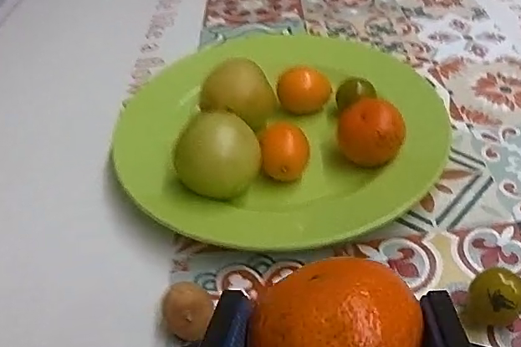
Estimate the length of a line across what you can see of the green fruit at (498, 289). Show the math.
Real size ≈ 2.8 cm
Endpoints: (491, 325), (503, 268)
Size in the image = √((503 - 491)² + (325 - 268)²) = 58 px
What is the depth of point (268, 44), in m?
0.405
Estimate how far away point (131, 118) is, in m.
0.331
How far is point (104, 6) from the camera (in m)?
0.523
